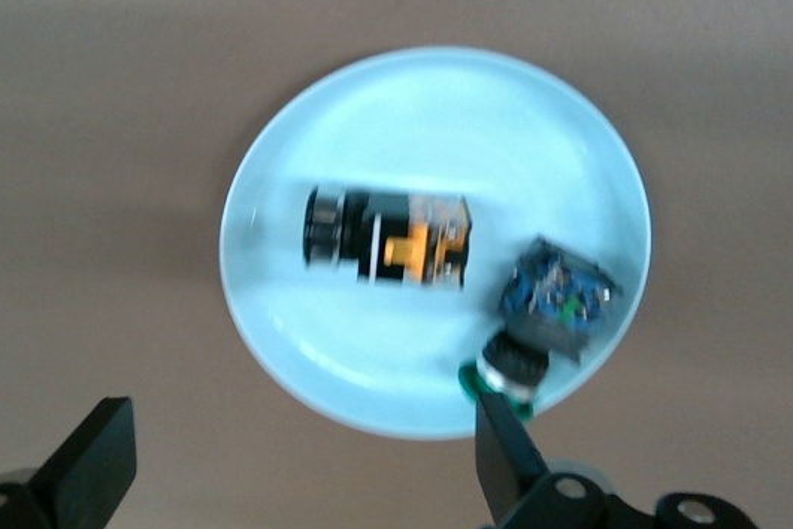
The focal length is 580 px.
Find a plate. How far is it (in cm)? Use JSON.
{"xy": [475, 124], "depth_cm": 24.6}
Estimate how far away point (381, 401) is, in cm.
28.5
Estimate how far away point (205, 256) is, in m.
0.275
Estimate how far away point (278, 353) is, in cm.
27.6
